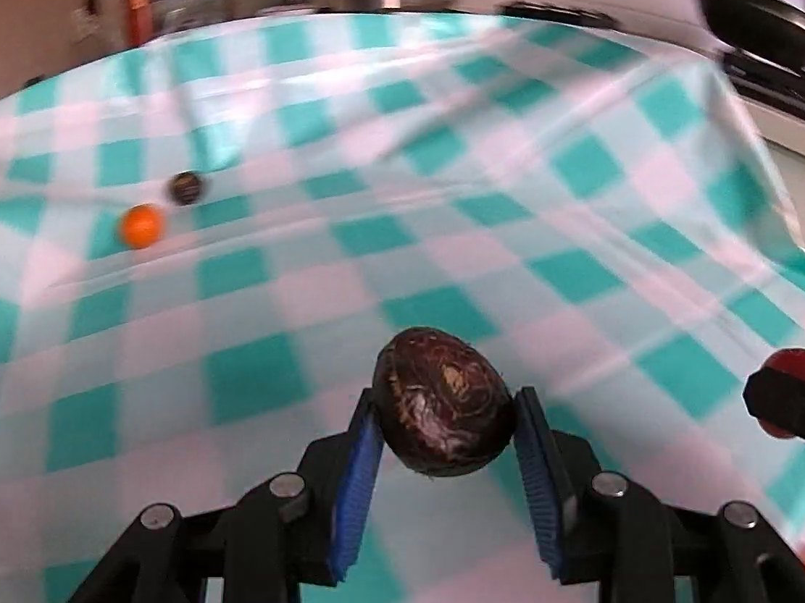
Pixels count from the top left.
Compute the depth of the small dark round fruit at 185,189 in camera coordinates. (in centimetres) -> It's 38.5 centimetres away.
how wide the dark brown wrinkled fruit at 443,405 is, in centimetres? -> Something like 4.0 centimetres.
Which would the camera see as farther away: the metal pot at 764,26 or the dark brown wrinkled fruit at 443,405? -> I think the metal pot.
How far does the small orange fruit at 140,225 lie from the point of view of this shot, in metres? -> Maybe 0.315 metres.
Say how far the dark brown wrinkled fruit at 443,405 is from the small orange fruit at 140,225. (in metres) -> They're about 0.350 metres apart.
